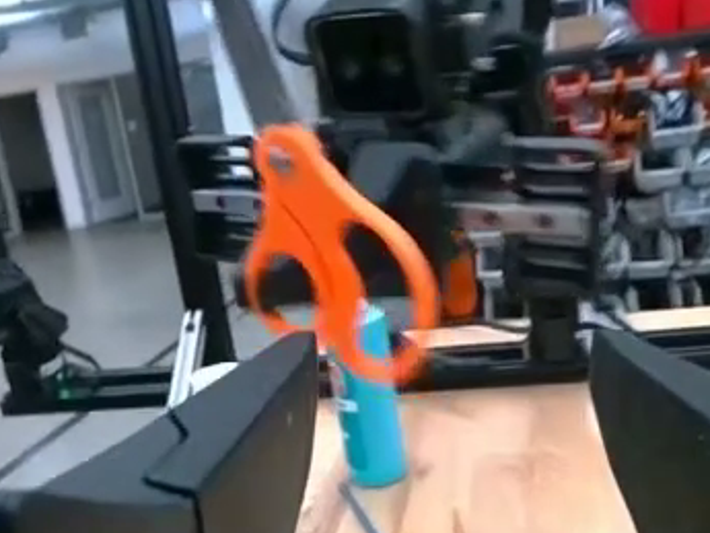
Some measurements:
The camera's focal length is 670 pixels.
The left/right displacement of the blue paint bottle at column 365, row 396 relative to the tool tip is three centimetres left.
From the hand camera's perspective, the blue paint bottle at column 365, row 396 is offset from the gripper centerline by twenty-three centimetres down.
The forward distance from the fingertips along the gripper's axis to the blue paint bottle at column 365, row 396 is thirty-four centimetres.
